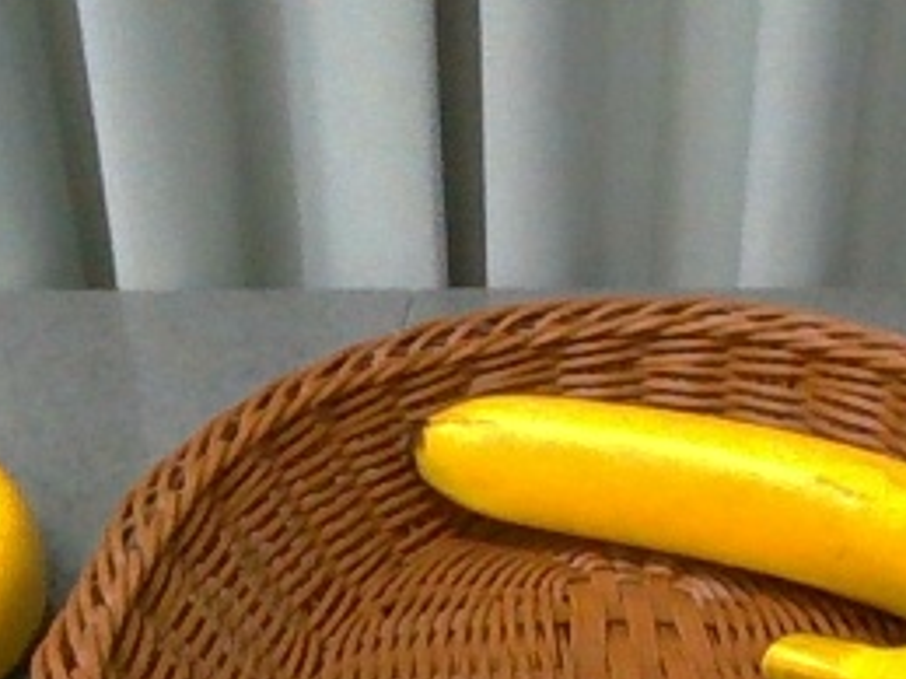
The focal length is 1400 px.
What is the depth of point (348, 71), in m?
0.606
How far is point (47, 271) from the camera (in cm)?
66.4
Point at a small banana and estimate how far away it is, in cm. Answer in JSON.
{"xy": [865, 526], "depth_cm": 35.3}
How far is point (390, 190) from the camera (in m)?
0.630
